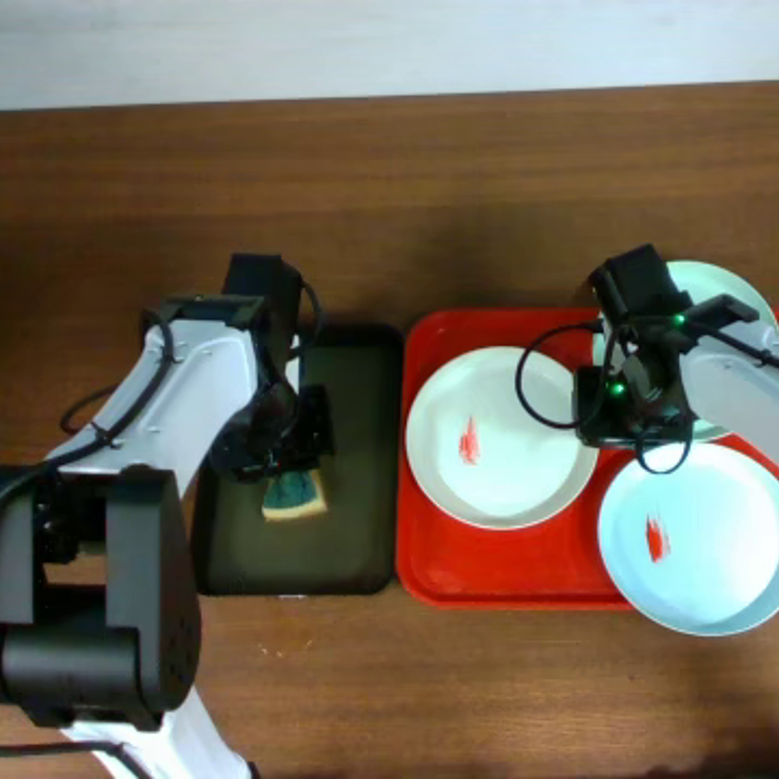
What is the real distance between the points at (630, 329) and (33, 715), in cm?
47.5
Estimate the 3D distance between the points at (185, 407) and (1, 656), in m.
0.15
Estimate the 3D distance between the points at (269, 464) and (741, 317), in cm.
39.9
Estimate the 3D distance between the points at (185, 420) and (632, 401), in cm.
37.6
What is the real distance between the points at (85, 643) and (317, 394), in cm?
38.7
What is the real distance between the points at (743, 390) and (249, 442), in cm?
39.6
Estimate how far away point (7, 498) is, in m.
0.47
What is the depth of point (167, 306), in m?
0.66
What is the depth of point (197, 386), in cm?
57.5
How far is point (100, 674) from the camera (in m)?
0.47
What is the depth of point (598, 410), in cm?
83.9
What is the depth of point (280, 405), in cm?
75.4
